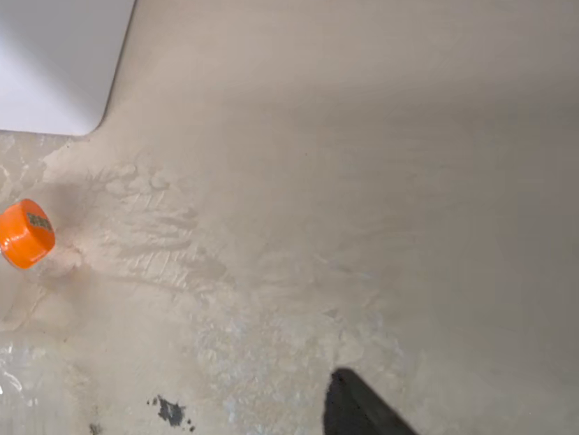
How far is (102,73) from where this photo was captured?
257 millimetres

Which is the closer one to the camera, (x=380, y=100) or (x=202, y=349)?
(x=202, y=349)

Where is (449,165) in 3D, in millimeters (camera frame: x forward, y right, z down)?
(239, 65, -23)

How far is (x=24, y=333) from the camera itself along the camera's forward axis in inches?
9.45

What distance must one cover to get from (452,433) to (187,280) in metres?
0.114

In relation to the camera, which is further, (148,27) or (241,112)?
(148,27)

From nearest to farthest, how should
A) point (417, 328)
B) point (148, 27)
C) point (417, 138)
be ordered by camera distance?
1. point (417, 328)
2. point (417, 138)
3. point (148, 27)

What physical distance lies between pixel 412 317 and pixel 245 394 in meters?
0.075

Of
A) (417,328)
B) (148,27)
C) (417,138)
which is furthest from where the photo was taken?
(148,27)

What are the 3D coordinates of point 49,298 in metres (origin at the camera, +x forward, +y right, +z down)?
(0.244, -0.130, 0.044)

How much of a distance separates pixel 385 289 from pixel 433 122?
0.075 meters

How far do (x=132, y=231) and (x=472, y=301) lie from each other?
0.152 meters

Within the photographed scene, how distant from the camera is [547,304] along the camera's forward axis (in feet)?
0.727

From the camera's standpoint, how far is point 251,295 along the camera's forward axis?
0.233 metres

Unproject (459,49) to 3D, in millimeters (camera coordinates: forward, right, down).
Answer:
(252, 76, -76)

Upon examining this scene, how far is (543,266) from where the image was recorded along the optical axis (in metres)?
0.225

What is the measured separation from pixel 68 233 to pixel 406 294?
0.170 meters

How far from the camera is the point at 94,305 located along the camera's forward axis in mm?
240

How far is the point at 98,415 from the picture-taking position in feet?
0.742

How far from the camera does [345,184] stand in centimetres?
24.2

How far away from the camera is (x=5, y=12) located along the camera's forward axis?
0.170 meters

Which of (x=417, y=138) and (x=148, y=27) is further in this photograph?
(x=148, y=27)

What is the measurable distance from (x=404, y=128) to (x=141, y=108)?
139mm
